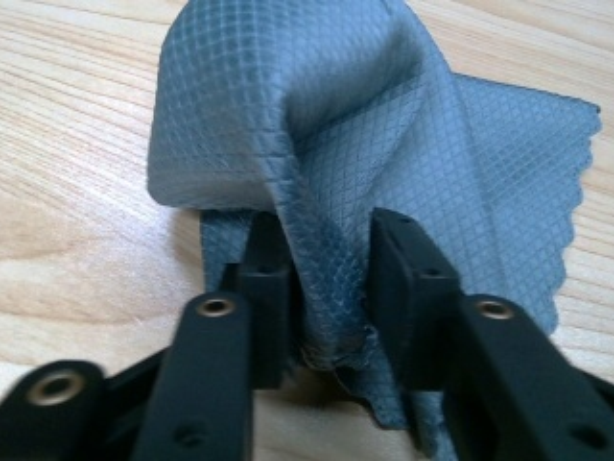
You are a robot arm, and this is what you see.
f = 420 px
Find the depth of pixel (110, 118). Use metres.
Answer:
Looks like 0.133 metres.
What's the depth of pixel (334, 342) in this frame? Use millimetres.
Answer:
Roughly 83 millimetres.
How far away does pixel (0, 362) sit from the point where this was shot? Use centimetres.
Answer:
The camera is 9.6 centimetres from pixel (0, 362).
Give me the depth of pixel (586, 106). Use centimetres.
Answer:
It's roughly 14.4 centimetres from the lens.
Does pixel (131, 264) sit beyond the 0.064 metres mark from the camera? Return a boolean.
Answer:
True
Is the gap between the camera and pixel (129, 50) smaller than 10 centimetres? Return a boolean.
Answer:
False
